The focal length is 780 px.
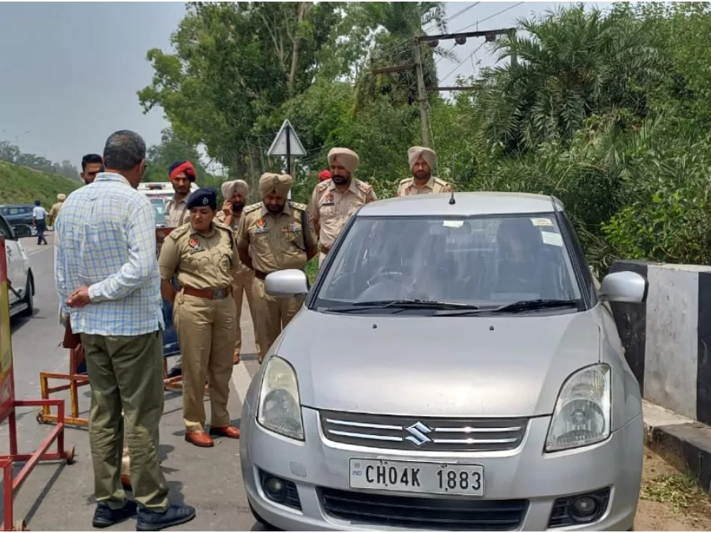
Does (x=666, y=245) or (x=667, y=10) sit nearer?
(x=666, y=245)

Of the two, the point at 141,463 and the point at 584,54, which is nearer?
the point at 141,463

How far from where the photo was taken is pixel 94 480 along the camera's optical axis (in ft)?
13.8

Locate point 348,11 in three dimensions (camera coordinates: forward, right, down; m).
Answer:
(39.36, -0.35, -12.90)

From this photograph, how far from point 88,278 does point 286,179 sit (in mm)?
2526

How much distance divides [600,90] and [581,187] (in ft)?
14.7

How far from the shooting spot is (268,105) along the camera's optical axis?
31.3m

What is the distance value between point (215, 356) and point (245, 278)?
8.48 ft

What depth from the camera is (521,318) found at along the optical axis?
3.70 m

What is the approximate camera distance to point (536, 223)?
4373 millimetres

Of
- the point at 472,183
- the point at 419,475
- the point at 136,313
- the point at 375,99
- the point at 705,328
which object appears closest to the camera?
the point at 419,475

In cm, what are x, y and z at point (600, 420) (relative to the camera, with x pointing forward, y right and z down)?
(315, 97, 61)

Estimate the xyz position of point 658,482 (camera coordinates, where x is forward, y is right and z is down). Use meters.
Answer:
(4.45, 1.69, 1.21)

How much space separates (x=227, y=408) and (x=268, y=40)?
1110 inches

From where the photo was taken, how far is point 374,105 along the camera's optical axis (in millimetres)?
23671

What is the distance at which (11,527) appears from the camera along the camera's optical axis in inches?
142

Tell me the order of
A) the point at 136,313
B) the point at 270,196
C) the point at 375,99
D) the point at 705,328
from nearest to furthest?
1. the point at 136,313
2. the point at 705,328
3. the point at 270,196
4. the point at 375,99

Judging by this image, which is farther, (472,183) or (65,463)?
(472,183)

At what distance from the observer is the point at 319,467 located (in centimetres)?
308

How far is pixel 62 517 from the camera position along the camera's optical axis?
4008 millimetres

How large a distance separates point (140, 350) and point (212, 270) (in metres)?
1.45

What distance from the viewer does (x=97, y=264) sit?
3.77 m

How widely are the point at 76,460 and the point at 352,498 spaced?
251cm
